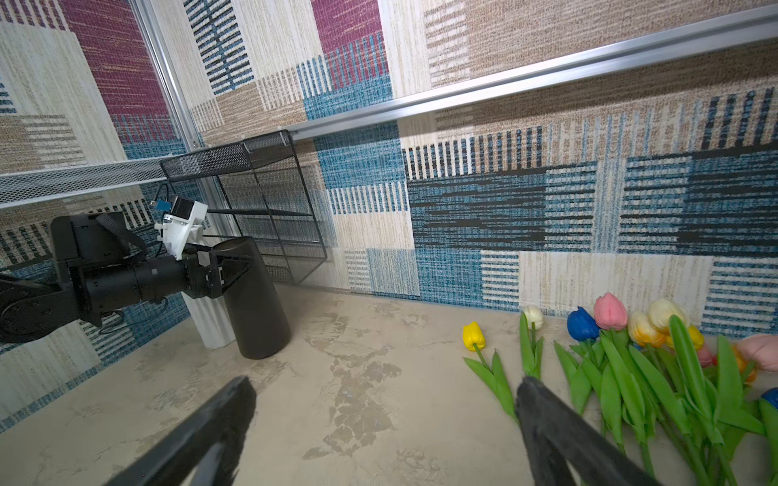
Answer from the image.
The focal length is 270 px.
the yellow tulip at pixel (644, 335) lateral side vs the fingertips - right
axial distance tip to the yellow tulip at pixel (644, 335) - 0.201 metres
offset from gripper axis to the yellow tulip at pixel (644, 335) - right 0.342 metres, then down 0.177 metres
